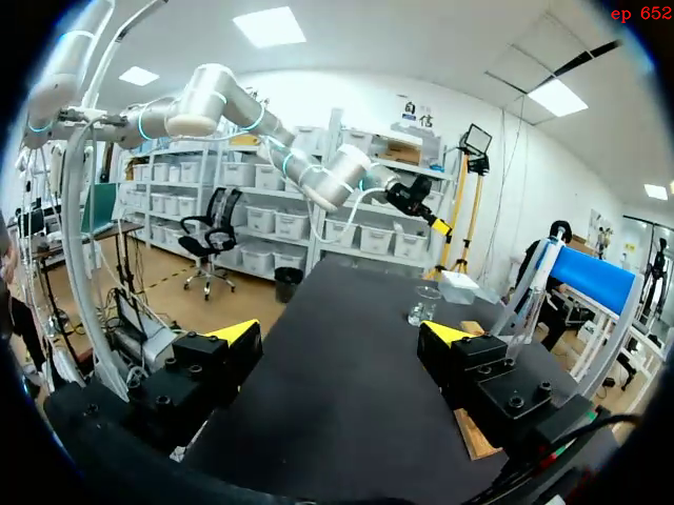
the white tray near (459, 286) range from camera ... 61 centimeters
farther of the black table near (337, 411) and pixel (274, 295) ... pixel (274, 295)
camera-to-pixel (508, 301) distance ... 194 centimeters
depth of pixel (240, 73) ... 219 centimeters
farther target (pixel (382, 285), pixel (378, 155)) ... pixel (378, 155)
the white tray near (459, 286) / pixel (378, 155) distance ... 154 centimeters
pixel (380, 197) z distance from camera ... 61 centimeters
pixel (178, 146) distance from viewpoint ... 202 centimeters
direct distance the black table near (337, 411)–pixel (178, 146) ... 307 centimeters
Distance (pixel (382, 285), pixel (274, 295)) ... 158 centimeters
